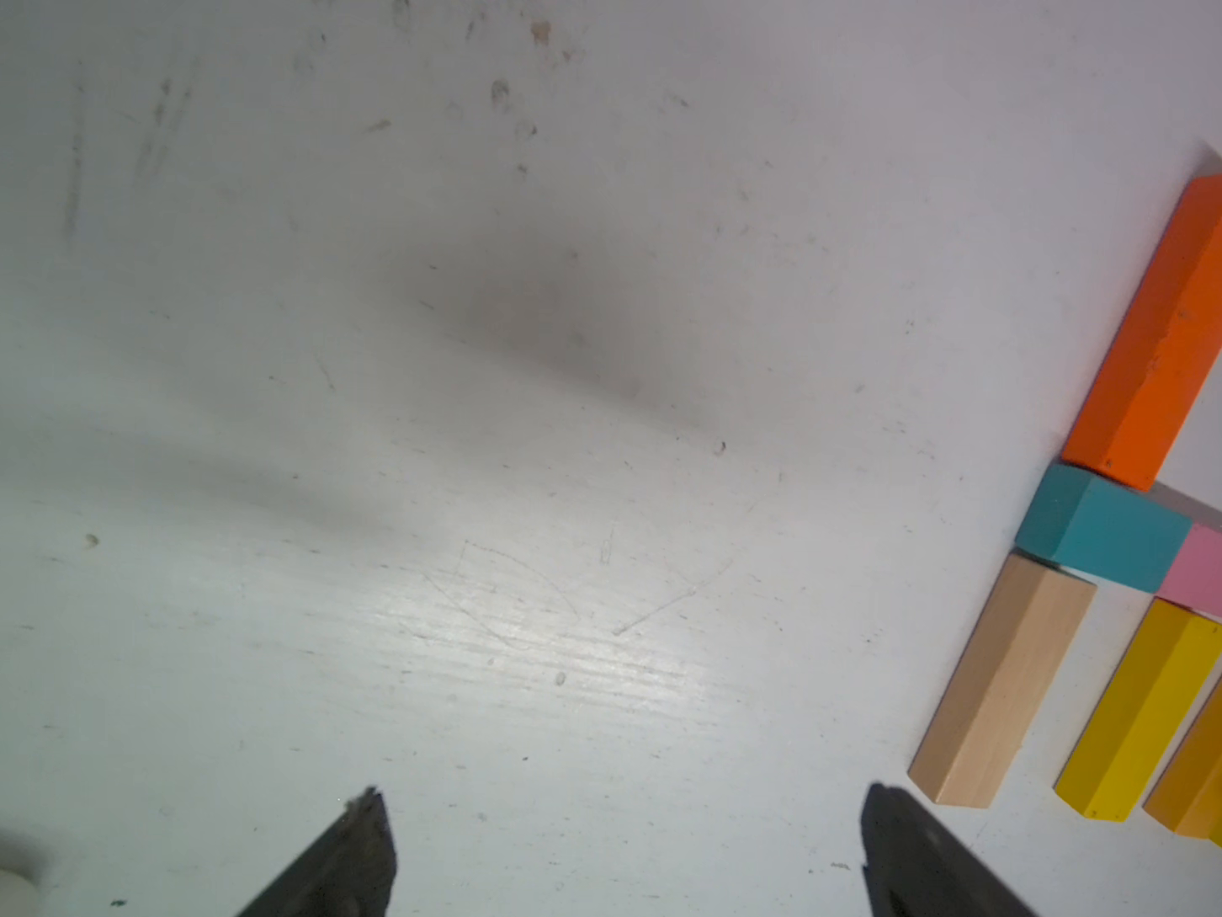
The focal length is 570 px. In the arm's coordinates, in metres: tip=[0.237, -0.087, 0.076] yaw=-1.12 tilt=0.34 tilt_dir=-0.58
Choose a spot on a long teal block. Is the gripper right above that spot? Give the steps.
Long teal block: pixel (1092, 528)
Where the gripper would land: (570, 621)
Error right in the image ≈ 0.170 m
Error up in the image ≈ 0.012 m
Image right, in the arm's axes = (cos(yaw), sin(yaw)) = (cos(-1.12), sin(-1.12)) = (0.436, -0.900)
Image up, in the arm's axes = (-sin(yaw), cos(yaw)) = (0.900, 0.436)
Move = error right × image right + error up × image up = 0.170 × (0.436, -0.900) + 0.012 × (0.900, 0.436) = (0.085, -0.148) m
Goal = tip + move = (0.237, -0.087) + (0.085, -0.148) = (0.322, -0.235) m
Length of the move = √(0.085² + (-0.148)²) = 0.171 m
Lined up (within 0.02 m)? 0.171 ≥ 0.02, so no
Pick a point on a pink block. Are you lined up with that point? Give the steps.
Pink block: pixel (1215, 577)
Where the gripper would land: (570, 621)
Error right in the image ≈ 0.244 m
Error up in the image ≈ -0.015 m, after correcting for the viewing angle (in raw pixels, the point is above the landing spot)
Image right, in the arm's axes = (cos(yaw), sin(yaw)) = (cos(-1.12), sin(-1.12)) = (0.436, -0.900)
Image up, in the arm's axes = (-sin(yaw), cos(yaw)) = (0.900, 0.436)
Move = error right × image right + error up × image up = 0.244 × (0.436, -0.900) + (-0.015) × (0.900, 0.436) = (0.093, -0.226) m
Goal = tip + move = (0.237, -0.087) + (0.093, -0.226) = (0.330, -0.313) m
Length of the move = √(0.093² + (-0.226)²) = 0.244 m
Lined up (within 0.02 m)? 0.244 ≥ 0.02, so no
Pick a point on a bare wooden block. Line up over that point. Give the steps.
Bare wooden block: pixel (1036, 605)
Where the gripper would land: (570, 621)
Error right in the image ≈ 0.155 m
Error up in the image ≈ -0.013 m, after correcting for the viewing angle (in raw pixels, the point is above the landing spot)
Image right, in the arm's axes = (cos(yaw), sin(yaw)) = (cos(-1.12), sin(-1.12)) = (0.436, -0.900)
Image up, in the arm's axes = (-sin(yaw), cos(yaw)) = (0.900, 0.436)
Move = error right × image right + error up × image up = 0.155 × (0.436, -0.900) + (-0.013) × (0.900, 0.436) = (0.056, -0.145) m
Goal = tip + move = (0.237, -0.087) + (0.056, -0.145) = (0.293, -0.232) m
Length of the move = √(0.056² + (-0.145)²) = 0.155 m
Lined up before moving (within 0.02 m)? 0.155 ≥ 0.02, so no
